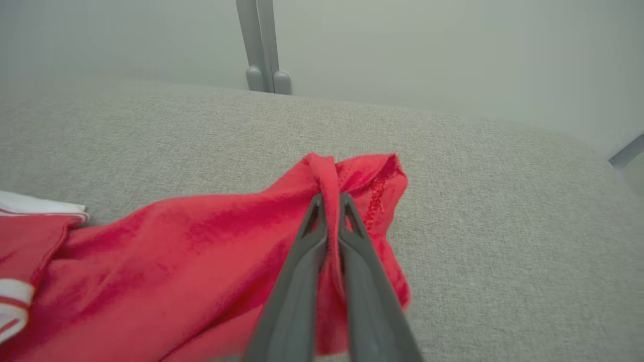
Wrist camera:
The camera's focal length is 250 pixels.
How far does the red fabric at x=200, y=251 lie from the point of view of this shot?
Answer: 0.139 metres
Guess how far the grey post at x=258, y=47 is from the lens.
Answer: 0.544 metres
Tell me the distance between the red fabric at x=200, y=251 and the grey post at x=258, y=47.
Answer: 0.530 metres
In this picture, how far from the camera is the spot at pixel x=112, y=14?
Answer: 0.520 metres
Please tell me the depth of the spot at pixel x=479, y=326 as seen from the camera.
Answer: 0.155 metres
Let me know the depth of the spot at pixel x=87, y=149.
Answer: 0.227 metres
